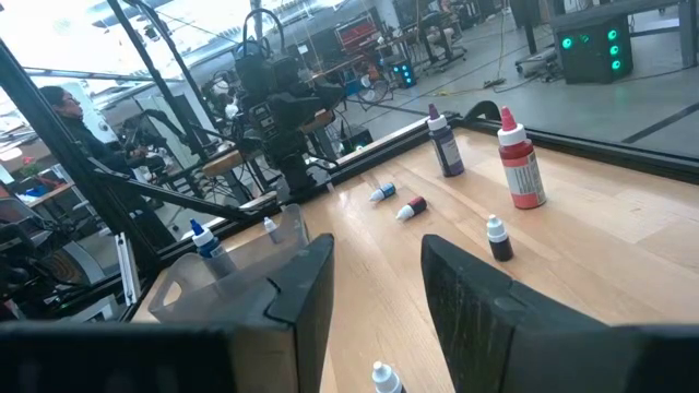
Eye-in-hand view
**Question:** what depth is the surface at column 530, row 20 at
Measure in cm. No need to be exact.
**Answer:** ~393 cm

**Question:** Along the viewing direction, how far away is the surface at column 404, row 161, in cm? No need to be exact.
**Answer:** ~73 cm

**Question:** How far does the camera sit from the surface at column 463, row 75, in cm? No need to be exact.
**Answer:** ~416 cm

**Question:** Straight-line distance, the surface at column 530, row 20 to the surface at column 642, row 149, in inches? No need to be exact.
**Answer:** ~172 in

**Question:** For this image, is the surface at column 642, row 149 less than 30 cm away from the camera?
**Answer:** no

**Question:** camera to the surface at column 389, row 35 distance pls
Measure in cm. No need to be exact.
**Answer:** ~424 cm

